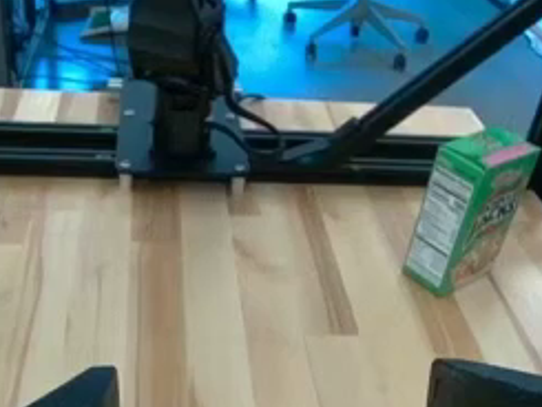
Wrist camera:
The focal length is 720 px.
Query: The green cereal box — real length?
Result: About 13.7 cm
